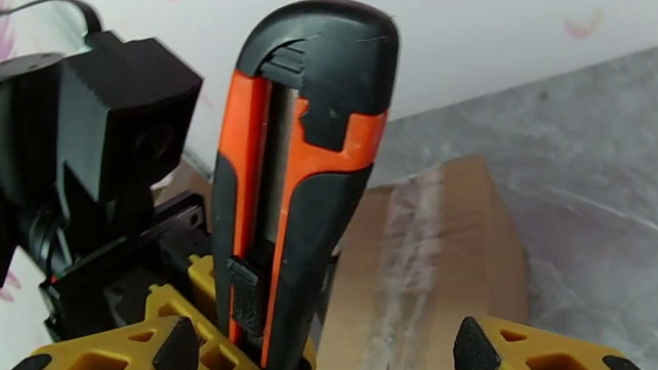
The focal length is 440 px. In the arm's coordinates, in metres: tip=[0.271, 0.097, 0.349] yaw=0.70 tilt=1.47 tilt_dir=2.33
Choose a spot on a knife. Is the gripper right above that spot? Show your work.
Knife: pixel (301, 202)
Going straight down, the gripper lands: below the image
Gap right in the image ≈ 0.004 m
Gap up in the image ≈ 0.027 m
Image right, in the arm's axes = (cos(yaw), sin(yaw)) = (cos(0.70), sin(0.70)) = (0.765, 0.644)
Image up, in the arm's axes = (-sin(yaw), cos(yaw)) = (-0.644, 0.765)
Move = gap right * image right + gap up * image up = 0.004 * (0.765, 0.644) + 0.027 * (-0.644, 0.765) = (-0.014, 0.023) m
Goal = tip + move = (0.271, 0.097) + (-0.014, 0.023) = (0.257, 0.120) m
Length of the move = sqrt((-0.014)^2 + 0.023^2) = 0.027 m
Lined up (within 0.02 m)? 0.027 >= 0.02, so no
